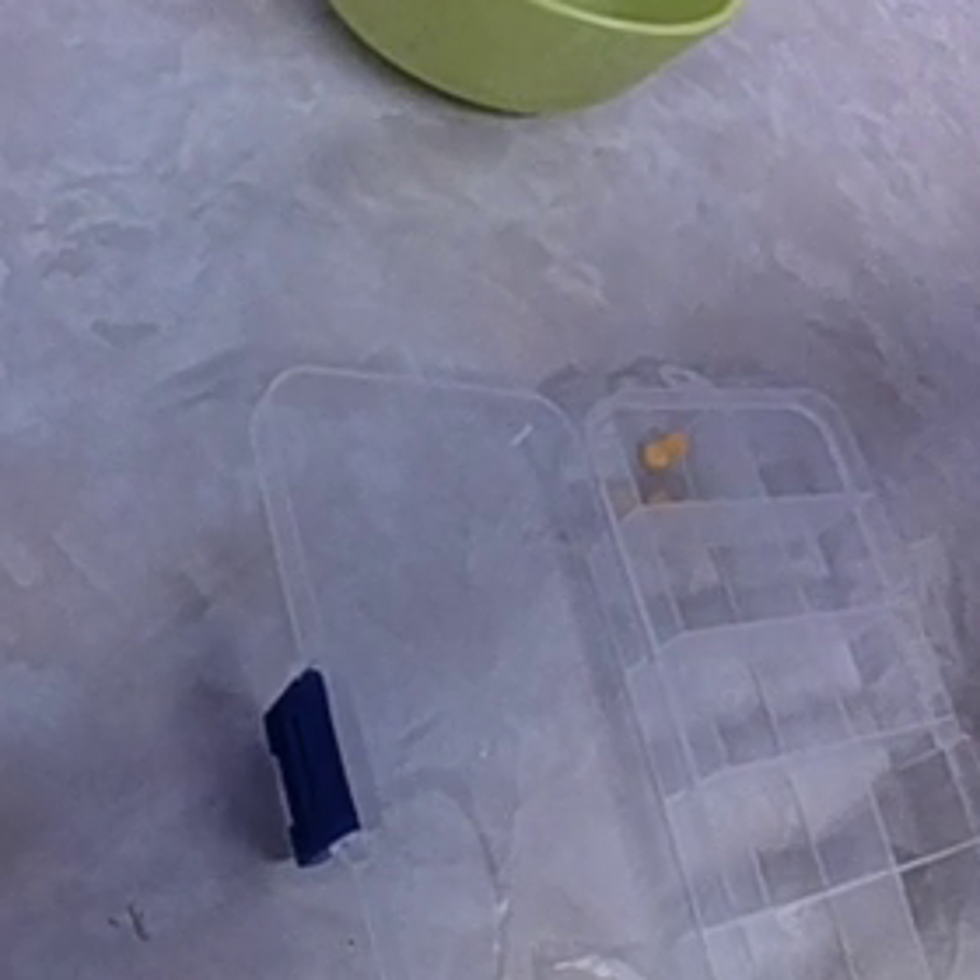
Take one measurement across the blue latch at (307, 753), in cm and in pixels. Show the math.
Physical span ≈ 2.7 cm
Opposite edges: (291, 680), (330, 854)
Apparent span = √((330 - 291)² + (854 - 680)²) = 178 px
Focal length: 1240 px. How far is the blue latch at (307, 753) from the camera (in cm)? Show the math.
Distance from the camera = focal length · physical span / apparent span = 1240 · 2.7 / 178 = 18.8 cm
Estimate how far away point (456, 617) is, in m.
0.22
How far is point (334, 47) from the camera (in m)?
0.28
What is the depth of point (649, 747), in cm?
22.1
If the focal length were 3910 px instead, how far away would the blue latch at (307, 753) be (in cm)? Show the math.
Distance from the camera = focal length · physical span / apparent span = 3910 · 2.7 / 178 = 59.3 cm
